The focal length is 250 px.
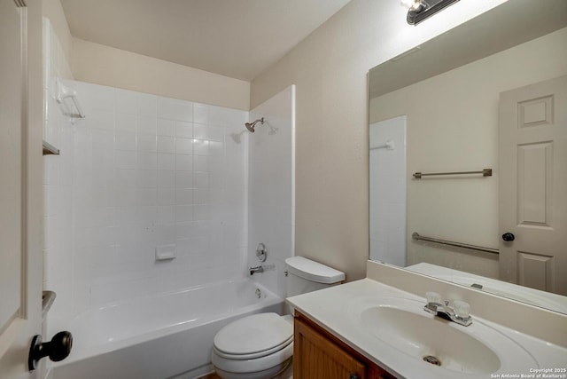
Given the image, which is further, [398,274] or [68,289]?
[68,289]

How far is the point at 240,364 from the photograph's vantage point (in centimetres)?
122

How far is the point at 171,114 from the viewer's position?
222cm

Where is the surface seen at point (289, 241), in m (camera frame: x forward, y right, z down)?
(1.95, 0.04, 0.41)

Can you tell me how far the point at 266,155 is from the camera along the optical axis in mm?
2275

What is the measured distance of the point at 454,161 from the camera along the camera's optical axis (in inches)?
40.1

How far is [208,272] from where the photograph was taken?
239 cm

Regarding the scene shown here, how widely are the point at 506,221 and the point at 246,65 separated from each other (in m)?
2.17

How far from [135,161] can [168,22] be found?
3.53 ft

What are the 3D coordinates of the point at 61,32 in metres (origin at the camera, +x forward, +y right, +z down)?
(1.58, -1.40, -0.99)

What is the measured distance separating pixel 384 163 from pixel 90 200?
6.93 feet

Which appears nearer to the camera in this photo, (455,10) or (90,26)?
(455,10)

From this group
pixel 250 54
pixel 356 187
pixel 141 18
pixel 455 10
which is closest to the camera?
pixel 455 10

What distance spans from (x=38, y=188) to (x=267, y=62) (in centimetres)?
202

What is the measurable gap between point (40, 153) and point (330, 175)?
1.32 metres

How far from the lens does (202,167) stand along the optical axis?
7.77 feet

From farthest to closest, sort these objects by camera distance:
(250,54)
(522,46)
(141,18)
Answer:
1. (250,54)
2. (141,18)
3. (522,46)

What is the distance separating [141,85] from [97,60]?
331 mm

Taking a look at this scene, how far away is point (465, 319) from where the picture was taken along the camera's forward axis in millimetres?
852

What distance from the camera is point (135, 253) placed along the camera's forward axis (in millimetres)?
2090

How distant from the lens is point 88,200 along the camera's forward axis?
1.92 metres

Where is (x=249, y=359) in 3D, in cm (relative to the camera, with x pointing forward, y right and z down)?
(122, -17, 82)

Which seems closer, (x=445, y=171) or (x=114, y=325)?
(x=445, y=171)
